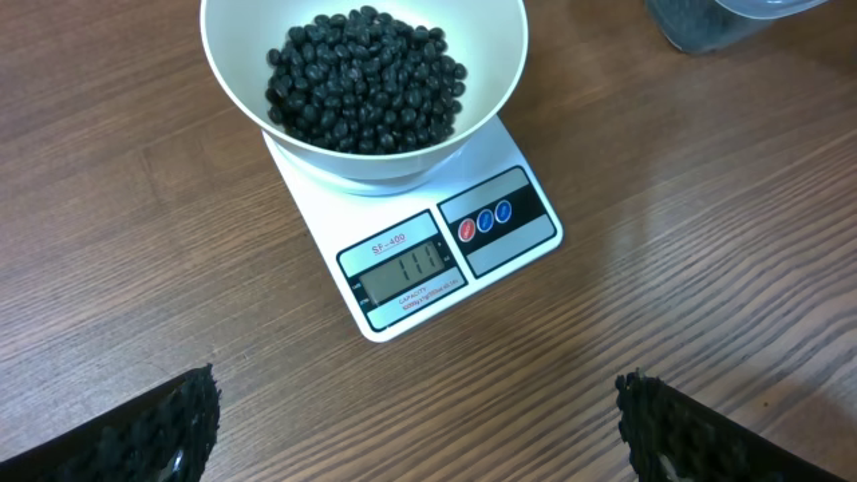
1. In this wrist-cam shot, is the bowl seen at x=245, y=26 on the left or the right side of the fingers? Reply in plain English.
To center on the bowl seen at x=245, y=26, the arm must translate left.
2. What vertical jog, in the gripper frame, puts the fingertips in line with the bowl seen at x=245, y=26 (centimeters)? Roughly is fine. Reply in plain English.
The TCP, moving up or down in gripper coordinates to center on the bowl seen at x=245, y=26, needs to go 7 cm up.
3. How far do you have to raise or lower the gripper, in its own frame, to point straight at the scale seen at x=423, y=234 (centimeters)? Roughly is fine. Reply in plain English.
The TCP, moving up or down in gripper coordinates to center on the scale seen at x=423, y=234, needs to go 5 cm down.
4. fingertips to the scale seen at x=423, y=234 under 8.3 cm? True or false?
False.
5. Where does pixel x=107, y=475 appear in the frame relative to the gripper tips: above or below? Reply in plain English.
In the frame, pixel x=107, y=475 is below the gripper tips.
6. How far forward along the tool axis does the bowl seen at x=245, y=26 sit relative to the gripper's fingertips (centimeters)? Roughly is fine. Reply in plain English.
Along where the gripper points, the separation between its tips and the bowl seen at x=245, y=26 is 20 cm.
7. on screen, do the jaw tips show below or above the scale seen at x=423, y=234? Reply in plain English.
In the photo, the jaw tips are below the scale seen at x=423, y=234.
